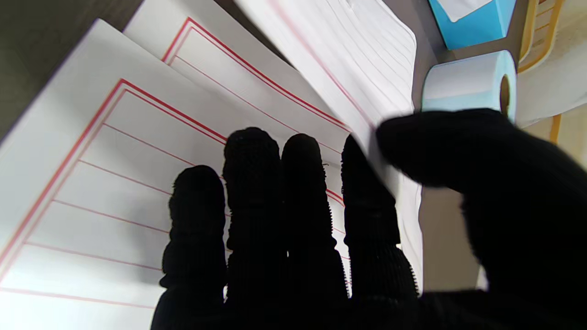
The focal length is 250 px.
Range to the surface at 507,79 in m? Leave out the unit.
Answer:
0.246
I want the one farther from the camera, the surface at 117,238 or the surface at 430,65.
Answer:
surface at 430,65
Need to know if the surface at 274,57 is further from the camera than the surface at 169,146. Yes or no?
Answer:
Yes.
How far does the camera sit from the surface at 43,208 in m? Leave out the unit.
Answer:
0.088
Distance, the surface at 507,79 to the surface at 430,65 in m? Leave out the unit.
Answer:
0.072
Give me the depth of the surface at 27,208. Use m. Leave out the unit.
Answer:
0.086
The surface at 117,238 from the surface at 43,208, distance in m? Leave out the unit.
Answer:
0.027
